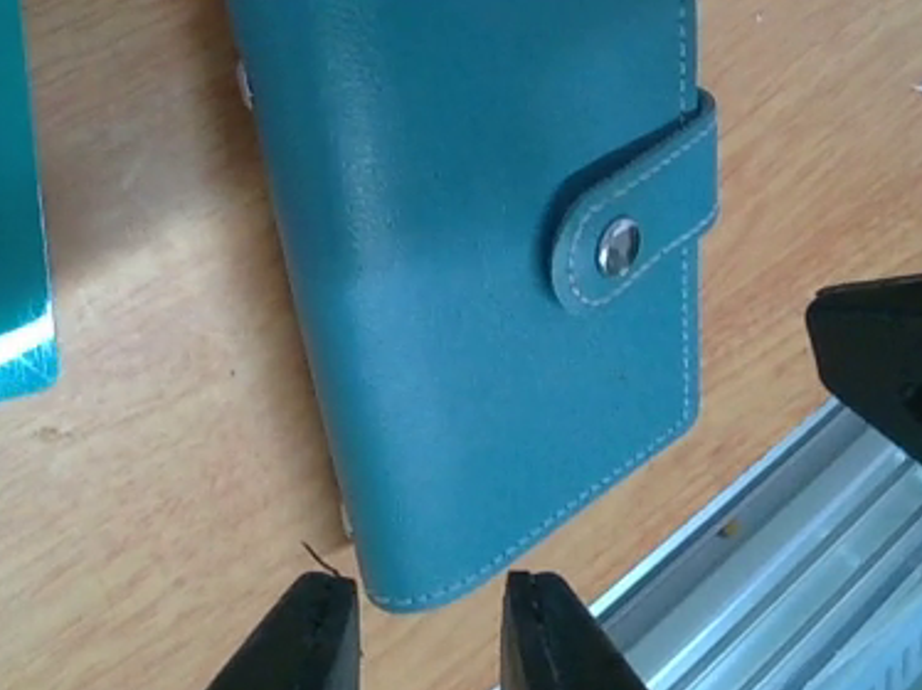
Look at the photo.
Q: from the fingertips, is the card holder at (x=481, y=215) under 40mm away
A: No.
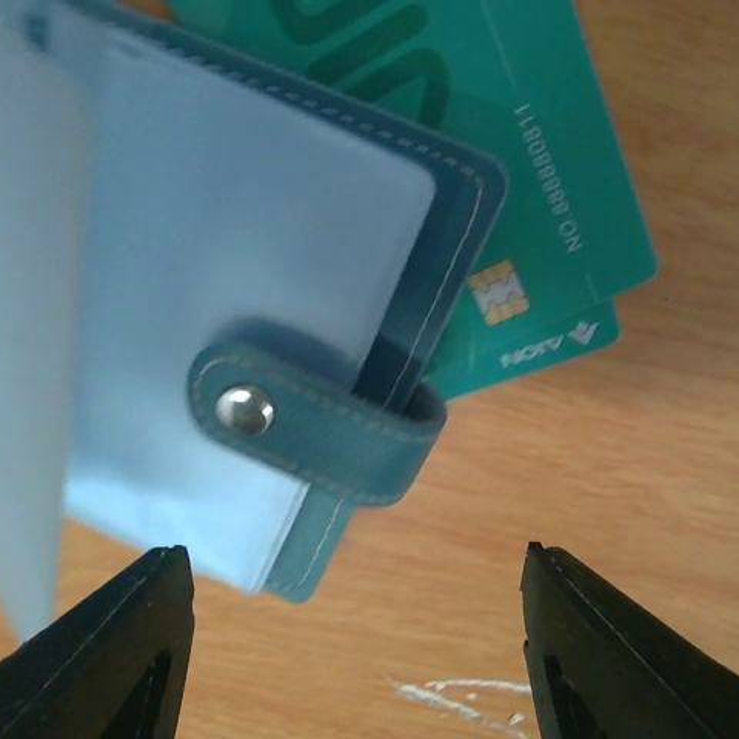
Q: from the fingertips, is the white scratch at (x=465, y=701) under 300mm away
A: Yes.
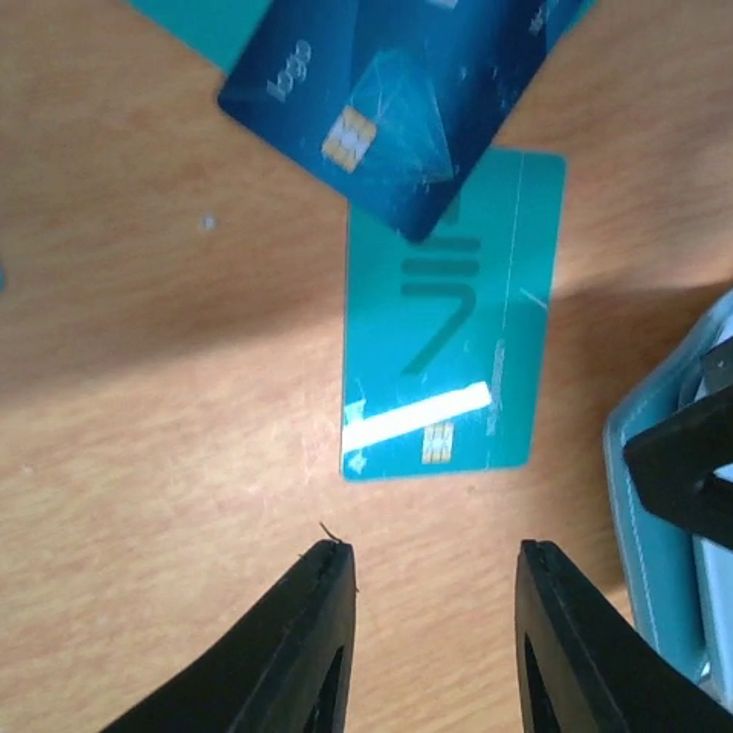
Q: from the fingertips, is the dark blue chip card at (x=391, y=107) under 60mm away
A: No.
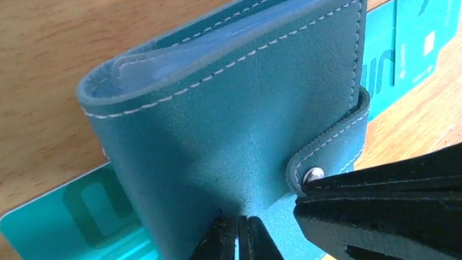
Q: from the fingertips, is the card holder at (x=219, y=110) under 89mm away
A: Yes.
